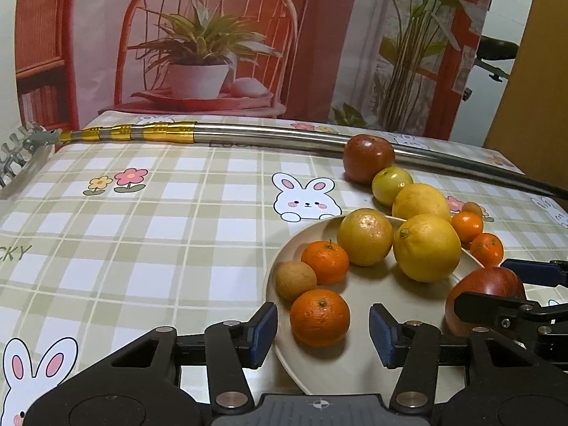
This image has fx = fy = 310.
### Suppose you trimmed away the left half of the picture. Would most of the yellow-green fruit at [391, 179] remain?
yes

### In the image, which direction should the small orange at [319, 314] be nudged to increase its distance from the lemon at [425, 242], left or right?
left

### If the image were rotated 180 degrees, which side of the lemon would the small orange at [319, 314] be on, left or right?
right

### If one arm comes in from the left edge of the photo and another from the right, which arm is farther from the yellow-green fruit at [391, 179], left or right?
left

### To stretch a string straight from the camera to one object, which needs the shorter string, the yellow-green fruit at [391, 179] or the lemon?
the lemon

